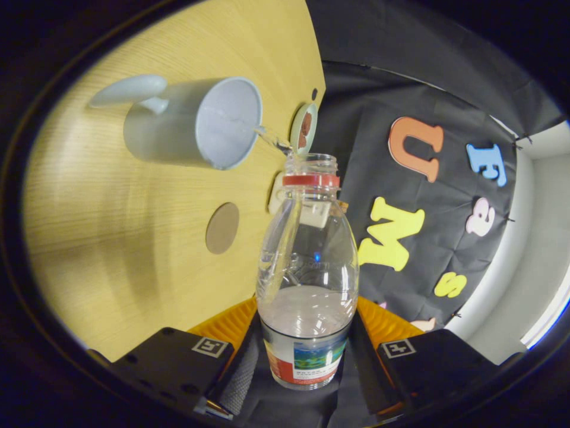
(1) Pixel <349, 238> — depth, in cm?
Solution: around 10.0 centimetres
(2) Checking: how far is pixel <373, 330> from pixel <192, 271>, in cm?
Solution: around 31.7 centimetres
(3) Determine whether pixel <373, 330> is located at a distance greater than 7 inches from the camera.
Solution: no
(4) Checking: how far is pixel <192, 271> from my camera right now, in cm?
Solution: around 30.8 centimetres
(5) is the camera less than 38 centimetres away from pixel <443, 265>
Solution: no
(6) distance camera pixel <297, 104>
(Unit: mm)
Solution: around 474 millimetres
